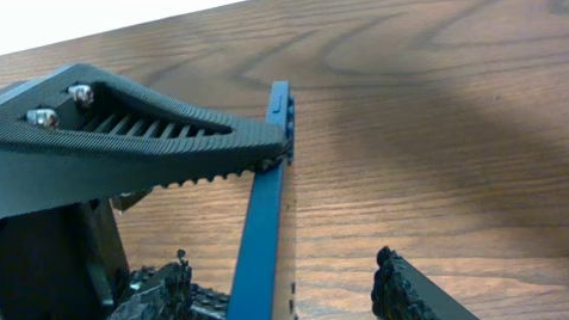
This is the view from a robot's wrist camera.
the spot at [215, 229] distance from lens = 0.36 meters
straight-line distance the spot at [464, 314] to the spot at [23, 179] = 0.09 meters
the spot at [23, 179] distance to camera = 0.08 meters
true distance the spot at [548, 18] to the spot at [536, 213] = 0.20 meters
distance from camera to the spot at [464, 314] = 0.07 meters
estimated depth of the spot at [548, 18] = 0.39 meters
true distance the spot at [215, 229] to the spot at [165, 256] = 0.05 meters
